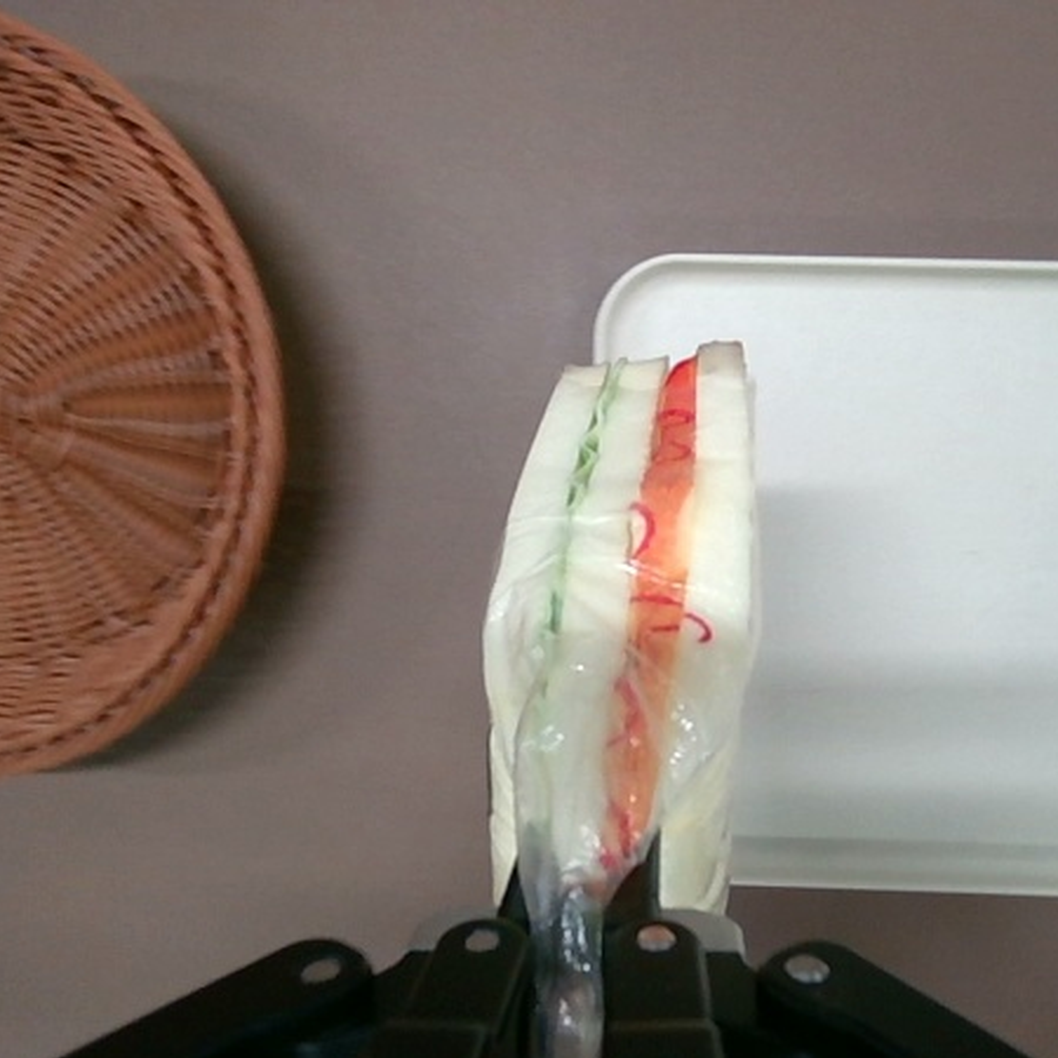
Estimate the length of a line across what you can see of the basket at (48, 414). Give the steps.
Real span ≈ 25.2 cm
Opposite edges: (95, 67), (95, 751)
Apparent span = 751 - 67 = 684 px
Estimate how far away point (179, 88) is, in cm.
37.7
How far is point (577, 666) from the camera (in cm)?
15.4
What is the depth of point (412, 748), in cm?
40.6
